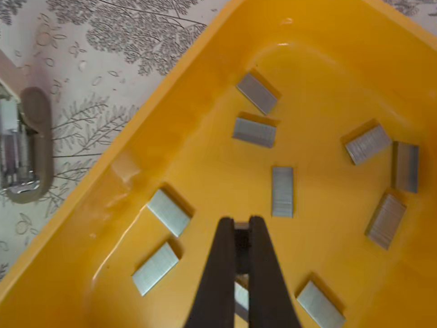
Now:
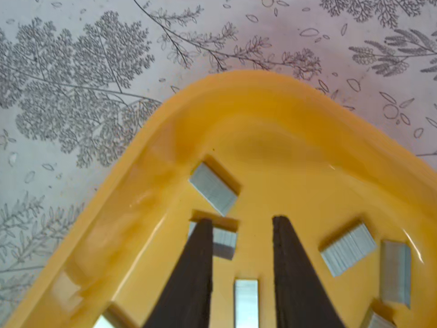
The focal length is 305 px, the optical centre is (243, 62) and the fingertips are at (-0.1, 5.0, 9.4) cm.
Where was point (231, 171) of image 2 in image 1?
[272, 82]
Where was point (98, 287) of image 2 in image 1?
[155, 167]
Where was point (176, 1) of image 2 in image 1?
out of view
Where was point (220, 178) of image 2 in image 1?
[264, 85]
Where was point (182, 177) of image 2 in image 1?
[230, 83]
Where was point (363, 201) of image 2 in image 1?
[380, 110]
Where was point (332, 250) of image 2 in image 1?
[355, 143]
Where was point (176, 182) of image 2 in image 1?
[225, 86]
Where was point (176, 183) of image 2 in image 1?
[225, 88]
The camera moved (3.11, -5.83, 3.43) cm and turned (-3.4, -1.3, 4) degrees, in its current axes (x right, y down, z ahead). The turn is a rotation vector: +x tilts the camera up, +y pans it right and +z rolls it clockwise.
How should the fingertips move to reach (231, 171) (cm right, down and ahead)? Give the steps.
Match in image 1: (272, 82)
Lens distortion: small
With the camera's turn undone = (272, 82) rotated by (3.4, 1.3, -4) degrees = (280, 62)
Parallax in y = 62 − 171 = -109 px
Pixels from centre = 62 − 62 = 0 px
Depth = (focal length × move down − pixels from centre × move ahead) / parallax = (305 × (-5.83) − 0 × 3.43) / (-109) = (-1778.15 − 0) / (-109) = -1778.15 / (-109) = 16.3 cm
Right of the camera ≈ -0.6 cm
Down from the camera ≈ 5.5 cm
From the fingertips = (right, down, depth) − fingertips = (-0.6, 5.5, 16.3) − (-0.1, 5.0, 9.4) = (-0.5, 0.5, 6.9) cm
Between the fingers? no
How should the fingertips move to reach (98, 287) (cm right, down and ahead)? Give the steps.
Match in image 1: (155, 167)
Lens distortion: small
With the camera's turn undone = (155, 167) rotated by (3.4, 1.3, -4) degrees = (171, 152)
Parallax in y = 152 − 287 = -135 px
Pixels from centre = 152 − 62 = 90 px
Depth = (focal length × move down − pixels from centre × move ahead) / parallax = (305 × (-5.83) − 90 × 3.43) / (-135) = (-1778.15 − 308.7) / (-135) = -2086.85 / (-135) = 15.5 cm
Right of the camera ≈ -7.4 cm
Down from the camera ≈ 10.8 cm
From the fingertips = (right, down, depth) − fingertips = (-7.4, 10.8, 15.5) − (-0.1, 5.0, 9.4) = (-7.3, 5.8, 6.1) cm
Between the fingers? no
